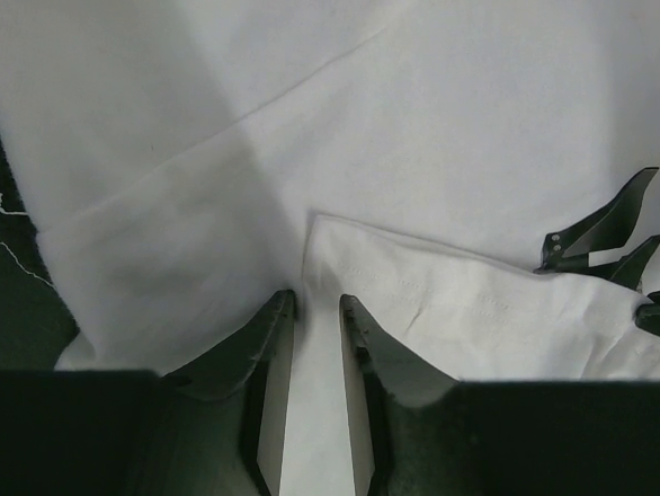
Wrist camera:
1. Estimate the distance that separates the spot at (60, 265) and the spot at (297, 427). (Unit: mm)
106 millimetres
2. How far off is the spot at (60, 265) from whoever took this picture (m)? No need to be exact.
0.13 metres
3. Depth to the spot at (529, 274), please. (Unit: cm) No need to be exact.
18 centimetres
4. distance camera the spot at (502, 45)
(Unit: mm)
144 millimetres
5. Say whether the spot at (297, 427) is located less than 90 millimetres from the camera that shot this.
No
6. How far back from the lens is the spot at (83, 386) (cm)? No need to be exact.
3 centimetres
